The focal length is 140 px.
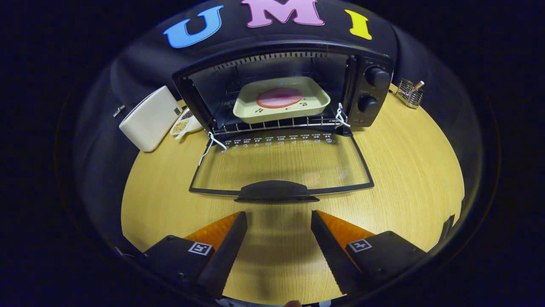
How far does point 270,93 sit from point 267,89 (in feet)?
0.07

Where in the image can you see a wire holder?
(409, 93)

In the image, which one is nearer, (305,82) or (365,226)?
(365,226)

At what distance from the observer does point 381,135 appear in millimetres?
219

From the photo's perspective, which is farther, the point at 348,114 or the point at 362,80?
the point at 348,114

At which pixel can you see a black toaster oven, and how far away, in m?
[365,92], 0.158 m

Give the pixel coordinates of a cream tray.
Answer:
(316, 105)

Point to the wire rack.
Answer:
(276,125)

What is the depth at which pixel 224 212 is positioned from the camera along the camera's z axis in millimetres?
178

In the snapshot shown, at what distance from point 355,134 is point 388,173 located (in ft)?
0.34

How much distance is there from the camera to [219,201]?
0.19 metres

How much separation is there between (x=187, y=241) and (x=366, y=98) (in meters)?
0.29

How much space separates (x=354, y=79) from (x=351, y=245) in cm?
22.0

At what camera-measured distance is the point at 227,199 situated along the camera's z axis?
0.623ft

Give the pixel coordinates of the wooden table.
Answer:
[408,170]

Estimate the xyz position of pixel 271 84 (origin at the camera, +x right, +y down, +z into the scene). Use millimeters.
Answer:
(-10, -175, 248)

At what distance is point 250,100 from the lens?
22.5 centimetres

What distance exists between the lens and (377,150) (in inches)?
7.86

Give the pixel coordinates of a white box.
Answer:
[148,118]

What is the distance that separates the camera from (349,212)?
15.4cm

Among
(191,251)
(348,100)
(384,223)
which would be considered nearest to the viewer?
(191,251)

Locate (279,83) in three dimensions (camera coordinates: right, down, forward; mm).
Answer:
(8, -177, 246)

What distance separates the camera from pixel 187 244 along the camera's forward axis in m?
0.06
